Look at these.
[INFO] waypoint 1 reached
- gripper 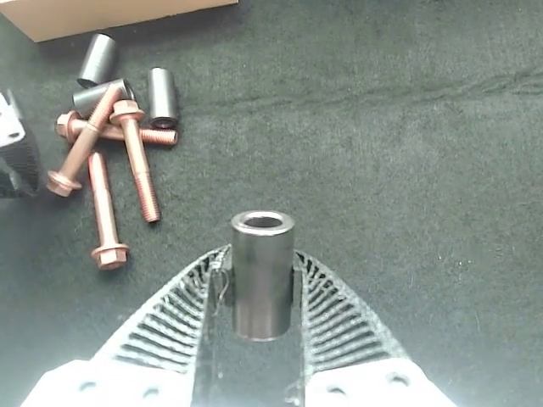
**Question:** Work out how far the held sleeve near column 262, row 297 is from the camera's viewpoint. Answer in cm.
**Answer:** 11.5

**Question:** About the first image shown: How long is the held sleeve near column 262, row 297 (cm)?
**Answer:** 4.0

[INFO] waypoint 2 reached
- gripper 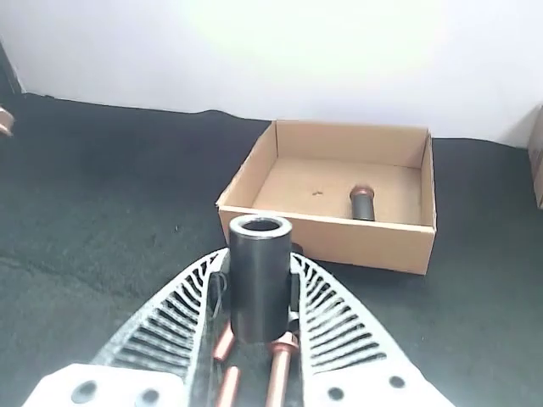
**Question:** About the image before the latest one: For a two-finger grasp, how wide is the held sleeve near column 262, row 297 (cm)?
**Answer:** 1.8

